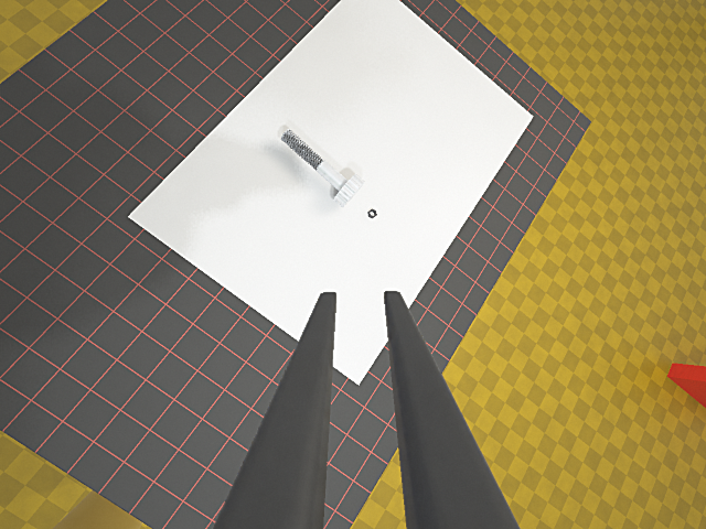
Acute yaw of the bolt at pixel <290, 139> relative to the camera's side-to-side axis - 39°
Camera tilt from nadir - 16°
